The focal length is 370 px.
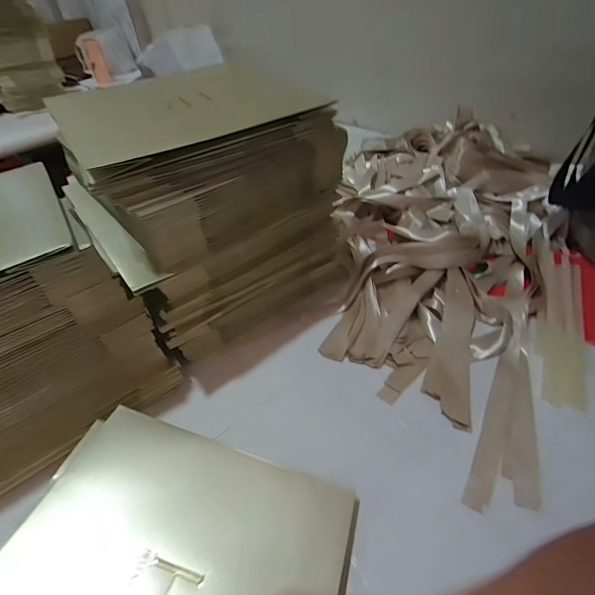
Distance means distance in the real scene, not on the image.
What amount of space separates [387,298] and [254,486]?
35.3cm

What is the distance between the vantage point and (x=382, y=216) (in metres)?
0.798

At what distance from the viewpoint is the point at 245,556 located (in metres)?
0.345

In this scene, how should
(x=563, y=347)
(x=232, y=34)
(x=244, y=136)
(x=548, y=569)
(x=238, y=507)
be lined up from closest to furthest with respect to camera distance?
(x=548, y=569)
(x=238, y=507)
(x=244, y=136)
(x=563, y=347)
(x=232, y=34)

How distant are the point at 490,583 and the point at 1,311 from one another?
48.1 centimetres

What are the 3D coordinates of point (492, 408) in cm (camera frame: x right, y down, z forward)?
(24.0, 13.7, 45.9)

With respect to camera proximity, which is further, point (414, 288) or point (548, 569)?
point (414, 288)

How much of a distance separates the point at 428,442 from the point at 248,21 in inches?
70.67

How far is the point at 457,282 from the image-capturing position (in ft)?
1.951

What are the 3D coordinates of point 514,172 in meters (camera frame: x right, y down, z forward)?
(0.455, -0.262, 0.784)

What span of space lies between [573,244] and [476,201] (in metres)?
0.183

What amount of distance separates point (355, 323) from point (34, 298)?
1.341 ft

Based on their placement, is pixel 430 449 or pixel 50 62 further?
pixel 50 62

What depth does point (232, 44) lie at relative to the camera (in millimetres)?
1693

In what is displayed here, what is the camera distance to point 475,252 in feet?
2.190

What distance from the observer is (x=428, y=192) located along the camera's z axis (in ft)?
2.603

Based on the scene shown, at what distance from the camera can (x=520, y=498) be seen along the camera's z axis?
0.381m

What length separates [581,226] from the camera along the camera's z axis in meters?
0.633

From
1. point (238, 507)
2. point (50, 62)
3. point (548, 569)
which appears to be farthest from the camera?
point (50, 62)

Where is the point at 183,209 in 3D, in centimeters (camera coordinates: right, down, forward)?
(-12.6, -9.7, 41.1)

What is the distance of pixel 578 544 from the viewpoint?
10.59 inches

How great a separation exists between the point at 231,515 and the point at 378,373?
0.841ft

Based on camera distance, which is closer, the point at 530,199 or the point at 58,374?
the point at 58,374
